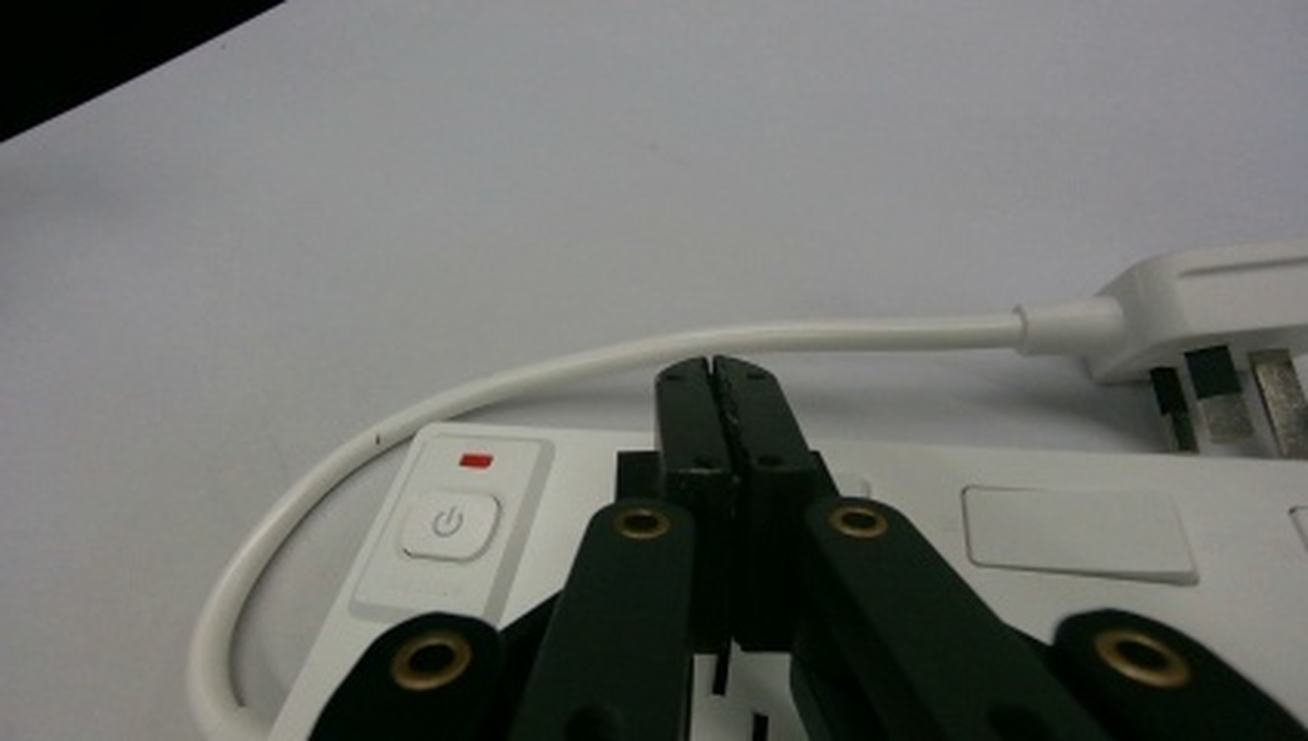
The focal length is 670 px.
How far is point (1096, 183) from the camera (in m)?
0.187
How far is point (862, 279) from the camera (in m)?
0.179
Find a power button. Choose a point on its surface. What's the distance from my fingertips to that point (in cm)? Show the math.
Where the fingertips would meet: pixel (706, 409), depth ≈ 11.2 cm
Power button: pixel (451, 517), depth ≈ 12.2 cm
Forward = object depth - fingertip depth = 12.2 - 11.2 = 1.0 cm
Right of the fingertips ≈ -4.5 cm
Down from the fingertips ≈ 2.0 cm
Straight-line distance = √(forward² + right² + down²) = √(1.0² + (-4.5)² + 2.0²) = 5.0 cm
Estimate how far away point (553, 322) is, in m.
0.191
